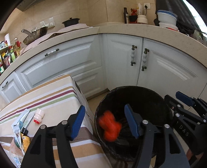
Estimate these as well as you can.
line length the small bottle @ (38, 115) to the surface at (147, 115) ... 407 mm
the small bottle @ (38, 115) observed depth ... 138 mm
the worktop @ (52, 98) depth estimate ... 207 mm
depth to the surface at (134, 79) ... 474 mm
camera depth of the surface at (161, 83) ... 305 mm
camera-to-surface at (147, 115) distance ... 313 mm
